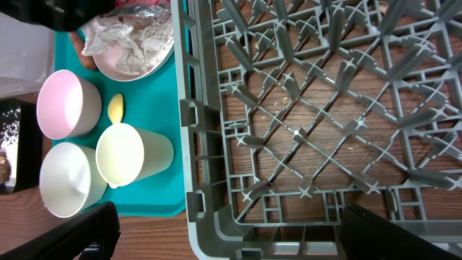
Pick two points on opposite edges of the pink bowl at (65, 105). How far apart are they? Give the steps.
True span ≈ 11.9 cm
Opposite edges: (36, 104), (101, 104)
Apparent span = 101 − 36 = 65 px
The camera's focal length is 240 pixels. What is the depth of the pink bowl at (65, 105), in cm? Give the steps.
Depth = focal length × true span ÷ apparent span = 240 × 11.9 ÷ 65 = 43.9 cm
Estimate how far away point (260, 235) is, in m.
0.293
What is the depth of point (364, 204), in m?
0.262
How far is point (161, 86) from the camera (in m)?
0.379
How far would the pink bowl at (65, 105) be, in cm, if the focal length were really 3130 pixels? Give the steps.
Depth = focal length × true span ÷ apparent span = 3130 × 11.9 ÷ 65 = 573.0 cm
